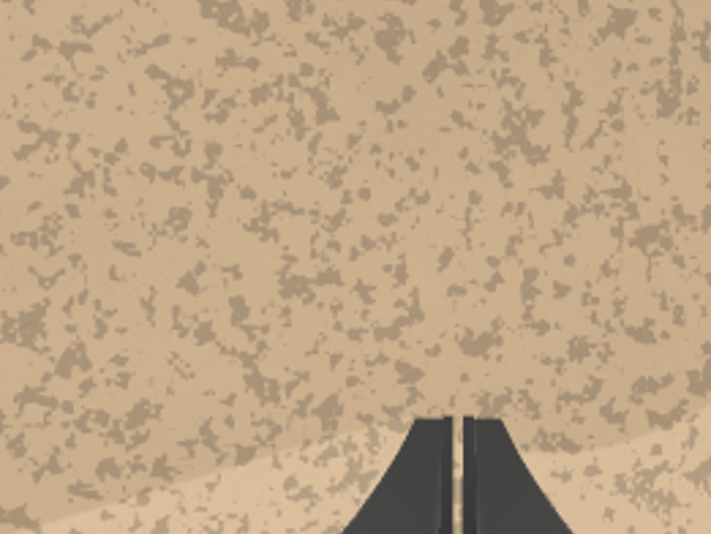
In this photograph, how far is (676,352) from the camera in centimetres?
16.1

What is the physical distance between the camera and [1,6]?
14.7 cm

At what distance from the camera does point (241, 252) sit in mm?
154

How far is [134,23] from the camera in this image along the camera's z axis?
0.489 ft

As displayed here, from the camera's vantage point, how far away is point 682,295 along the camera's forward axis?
160 millimetres
